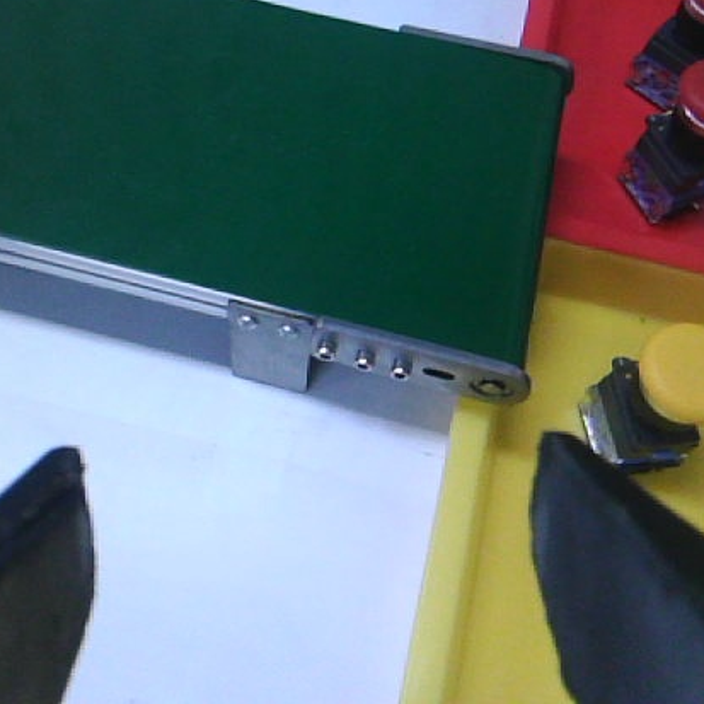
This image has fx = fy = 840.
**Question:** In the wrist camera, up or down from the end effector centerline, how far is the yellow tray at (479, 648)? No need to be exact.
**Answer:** down: 171 mm

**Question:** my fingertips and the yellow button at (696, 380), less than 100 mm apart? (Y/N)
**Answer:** N

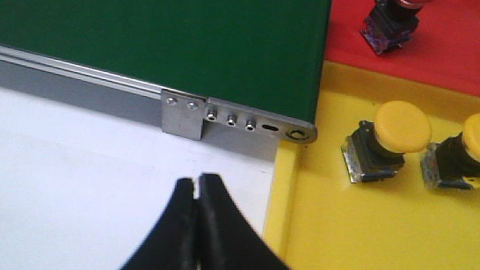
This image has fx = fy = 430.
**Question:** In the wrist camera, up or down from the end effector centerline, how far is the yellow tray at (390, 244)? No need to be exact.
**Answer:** down: 147 mm

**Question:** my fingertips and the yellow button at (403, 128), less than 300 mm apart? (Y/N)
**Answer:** Y

